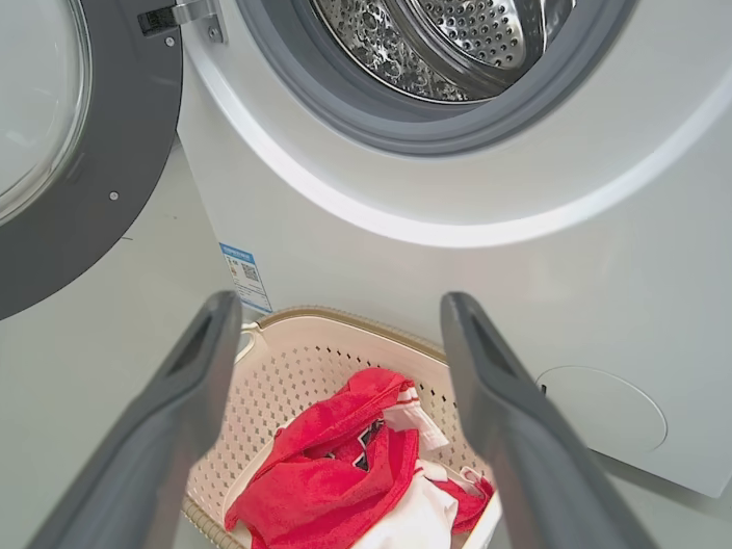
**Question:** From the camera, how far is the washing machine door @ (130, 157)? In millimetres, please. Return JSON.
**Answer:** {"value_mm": 462}

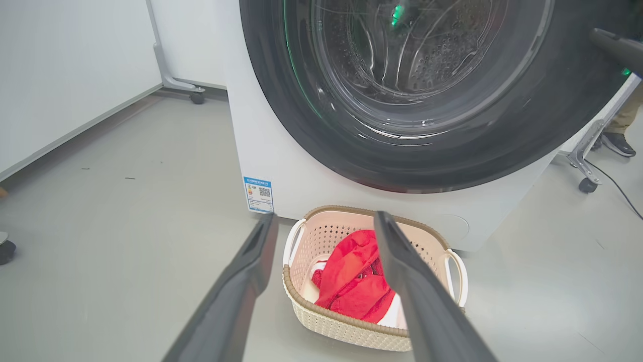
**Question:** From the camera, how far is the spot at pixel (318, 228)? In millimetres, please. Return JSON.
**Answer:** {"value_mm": 421}

